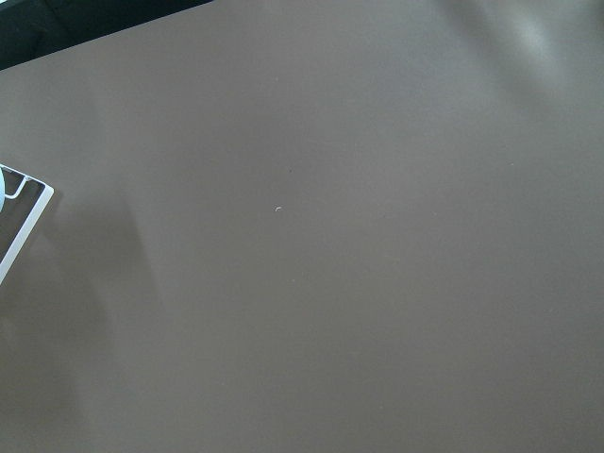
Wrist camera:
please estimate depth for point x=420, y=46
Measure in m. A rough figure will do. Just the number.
0.51
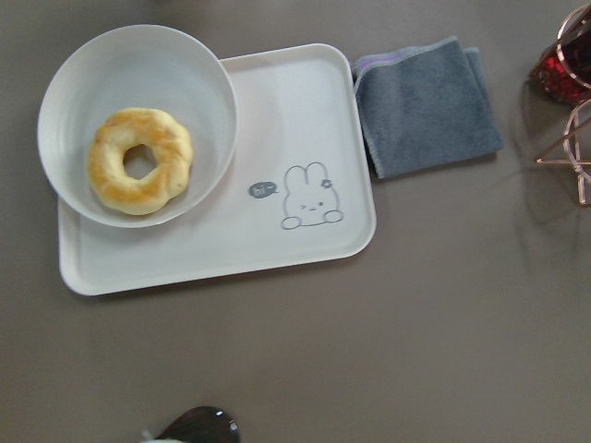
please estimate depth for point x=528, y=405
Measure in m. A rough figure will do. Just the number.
0.37
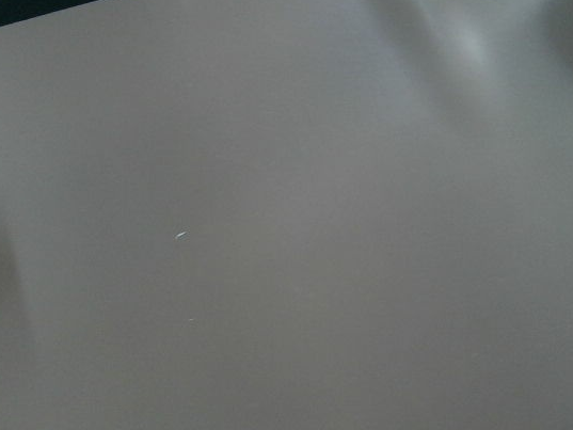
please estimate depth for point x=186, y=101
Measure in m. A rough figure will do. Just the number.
0.49
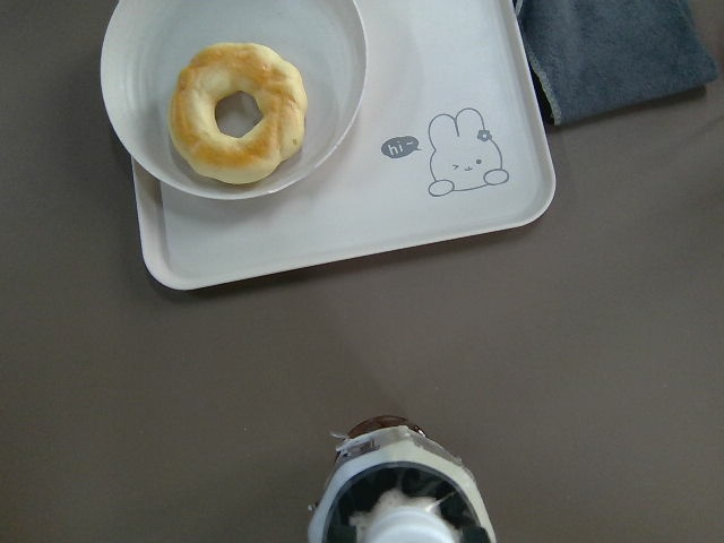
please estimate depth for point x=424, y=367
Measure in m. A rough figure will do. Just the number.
0.37
